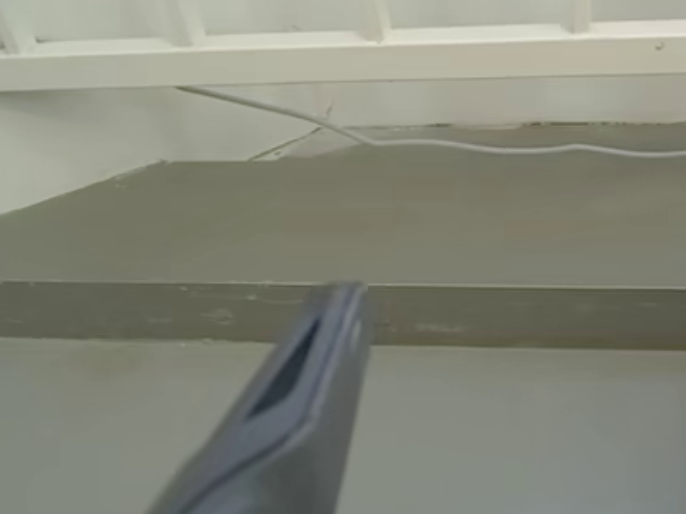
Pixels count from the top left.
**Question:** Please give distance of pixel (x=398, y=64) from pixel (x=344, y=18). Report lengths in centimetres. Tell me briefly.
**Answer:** 28.1 centimeters

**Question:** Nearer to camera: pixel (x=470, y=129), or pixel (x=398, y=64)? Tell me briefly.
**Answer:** Pixel (x=398, y=64), it seems.

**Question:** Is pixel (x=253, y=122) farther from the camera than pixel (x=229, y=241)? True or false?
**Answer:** true

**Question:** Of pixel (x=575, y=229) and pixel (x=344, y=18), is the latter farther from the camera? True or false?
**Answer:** true

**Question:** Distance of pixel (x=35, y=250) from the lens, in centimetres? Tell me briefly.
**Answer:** About 96.2 centimeters.

